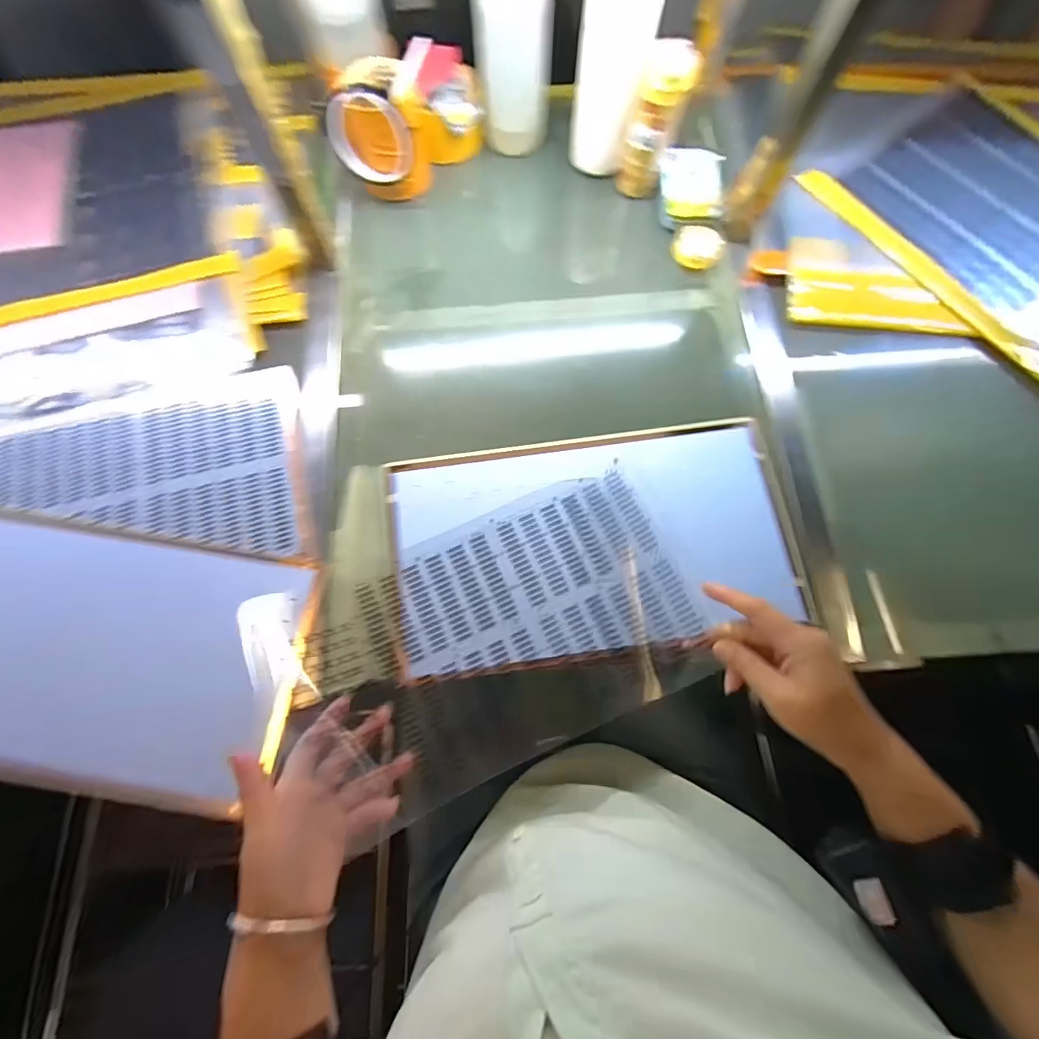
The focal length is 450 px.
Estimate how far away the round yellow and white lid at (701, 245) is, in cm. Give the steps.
Opposite edges: (670, 247), (725, 247)
Physical size ≈ 6.7 cm
Size in pixels = 725 - 670 = 55 px
Distance = focal length × physical size / size in pixels = 450 × 6.7 / 55 = 54.8 cm
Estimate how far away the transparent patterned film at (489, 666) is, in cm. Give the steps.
Opposite edges: (312, 680), (648, 513)
Physical size ≈ 34.1 cm
Size in pixels = √((648 - 312)² + (680 - 513)²) = 375 px
Distance = focal length × physical size / size in pixels = 450 × 34.1 / 375 = 40.9 cm
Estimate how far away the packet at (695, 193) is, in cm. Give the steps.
Opposite edges: (672, 146), (672, 230)
Physical size ≈ 10.2 cm
Size in pixels = 230 - 146 = 84 px
Distance = focal length × physical size / size in pixels = 450 × 10.2 / 84 = 54.6 cm
